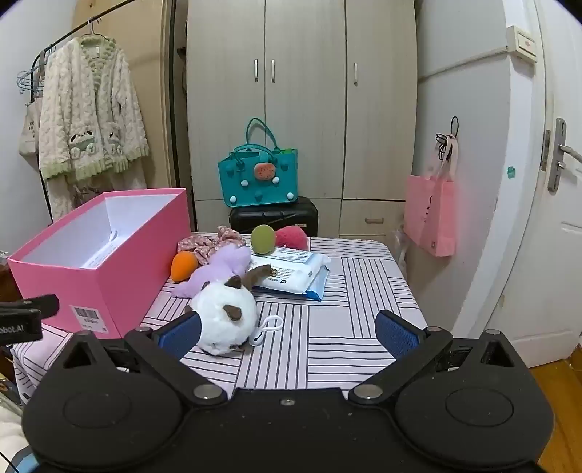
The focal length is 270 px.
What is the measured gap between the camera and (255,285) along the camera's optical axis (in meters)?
0.372

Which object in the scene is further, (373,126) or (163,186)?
(163,186)

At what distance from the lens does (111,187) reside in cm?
125.5

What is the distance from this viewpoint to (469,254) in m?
0.735

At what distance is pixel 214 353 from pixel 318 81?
1140 millimetres

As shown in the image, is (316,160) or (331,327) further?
(316,160)

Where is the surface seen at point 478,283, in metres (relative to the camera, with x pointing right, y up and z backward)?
(0.616, -0.100, -0.707)

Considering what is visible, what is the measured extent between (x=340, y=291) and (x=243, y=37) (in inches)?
44.94

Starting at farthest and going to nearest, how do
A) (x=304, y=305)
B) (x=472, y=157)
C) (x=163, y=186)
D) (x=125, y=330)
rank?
1. (x=163, y=186)
2. (x=472, y=157)
3. (x=304, y=305)
4. (x=125, y=330)

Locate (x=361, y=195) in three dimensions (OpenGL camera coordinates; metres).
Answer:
(0.360, 0.274, -1.256)

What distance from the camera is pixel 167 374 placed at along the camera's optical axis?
6.0 cm

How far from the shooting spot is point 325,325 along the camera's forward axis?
12.90 inches

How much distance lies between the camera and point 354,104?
1050mm

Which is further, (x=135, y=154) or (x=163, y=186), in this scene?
(x=163, y=186)

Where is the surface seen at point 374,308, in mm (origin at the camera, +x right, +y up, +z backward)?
(120, -77, -355)

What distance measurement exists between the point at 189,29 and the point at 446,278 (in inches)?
59.56

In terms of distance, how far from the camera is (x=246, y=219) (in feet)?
3.468

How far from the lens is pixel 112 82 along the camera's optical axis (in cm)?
86.6

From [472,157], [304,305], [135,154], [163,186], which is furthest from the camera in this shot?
[163,186]

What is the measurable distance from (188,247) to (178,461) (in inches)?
16.90

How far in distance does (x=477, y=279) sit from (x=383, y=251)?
0.464 m

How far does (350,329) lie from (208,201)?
1.085 m

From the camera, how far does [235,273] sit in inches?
14.21
